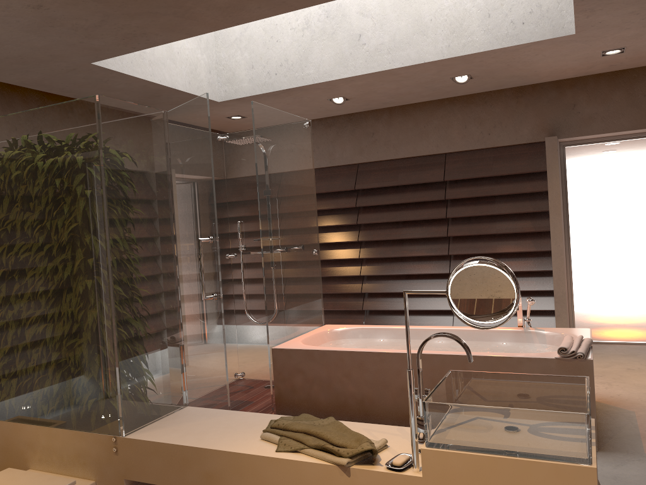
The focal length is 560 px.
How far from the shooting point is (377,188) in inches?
241

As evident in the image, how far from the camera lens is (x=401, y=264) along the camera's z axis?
5991mm

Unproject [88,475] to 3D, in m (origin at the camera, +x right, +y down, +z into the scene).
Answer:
(-0.86, 0.86, 2.05)

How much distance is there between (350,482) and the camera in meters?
1.60

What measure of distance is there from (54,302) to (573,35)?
11.8 feet

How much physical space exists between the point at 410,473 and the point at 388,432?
32 centimetres

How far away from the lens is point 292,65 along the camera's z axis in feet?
15.4

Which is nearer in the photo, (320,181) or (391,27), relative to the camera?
(391,27)

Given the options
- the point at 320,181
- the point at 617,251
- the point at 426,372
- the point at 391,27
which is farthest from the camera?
the point at 320,181

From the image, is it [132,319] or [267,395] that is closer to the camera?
[132,319]

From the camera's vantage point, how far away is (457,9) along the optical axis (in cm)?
411

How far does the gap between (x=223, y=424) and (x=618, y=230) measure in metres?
4.69

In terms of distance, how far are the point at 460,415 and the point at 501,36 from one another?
3.30 m

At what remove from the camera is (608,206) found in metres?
5.40

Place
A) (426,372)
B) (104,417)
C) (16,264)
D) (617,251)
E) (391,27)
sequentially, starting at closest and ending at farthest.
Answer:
(104,417) < (16,264) < (426,372) < (391,27) < (617,251)

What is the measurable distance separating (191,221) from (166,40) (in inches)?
45.6

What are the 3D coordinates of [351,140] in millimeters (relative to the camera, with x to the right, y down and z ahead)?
(311, -1129, 6199)

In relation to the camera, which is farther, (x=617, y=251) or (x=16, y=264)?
(x=617, y=251)

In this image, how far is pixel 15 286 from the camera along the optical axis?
85.4 inches

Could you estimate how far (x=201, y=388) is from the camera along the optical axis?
384 centimetres

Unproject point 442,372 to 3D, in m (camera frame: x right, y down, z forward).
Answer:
(0.72, 0.78, 3.36)

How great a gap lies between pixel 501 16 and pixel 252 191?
2.40 m

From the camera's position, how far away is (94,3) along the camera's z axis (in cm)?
282
